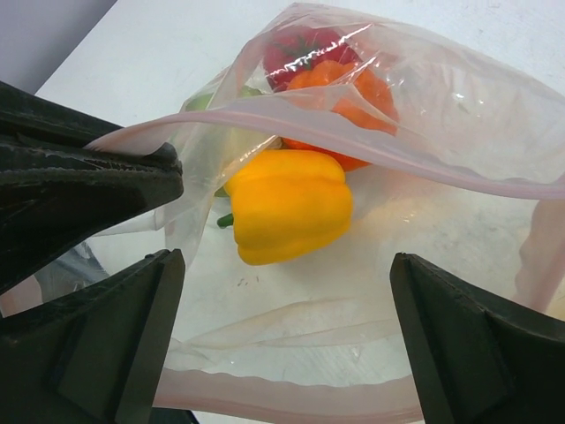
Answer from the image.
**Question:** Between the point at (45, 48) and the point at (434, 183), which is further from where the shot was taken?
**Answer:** the point at (45, 48)

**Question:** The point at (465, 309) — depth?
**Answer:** 86mm

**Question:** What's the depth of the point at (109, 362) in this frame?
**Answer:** 91mm

